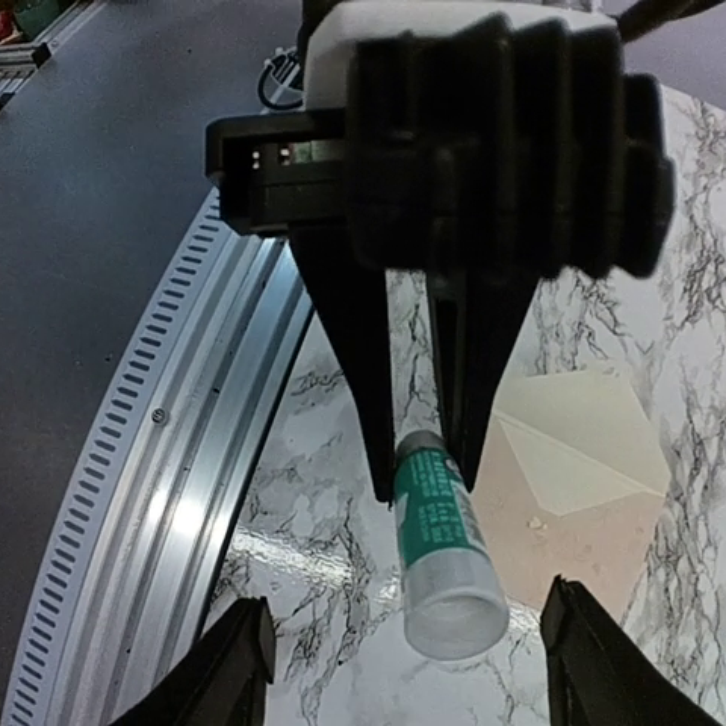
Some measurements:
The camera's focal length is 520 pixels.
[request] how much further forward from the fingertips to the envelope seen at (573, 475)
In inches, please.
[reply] Approx. 8.2in.
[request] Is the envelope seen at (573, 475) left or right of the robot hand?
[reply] Right, I think.
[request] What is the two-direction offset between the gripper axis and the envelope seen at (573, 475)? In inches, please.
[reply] Move 5.0in to the right and 5.2in down.
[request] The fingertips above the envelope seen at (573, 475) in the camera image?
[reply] No.
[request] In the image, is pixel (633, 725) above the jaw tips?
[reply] No.
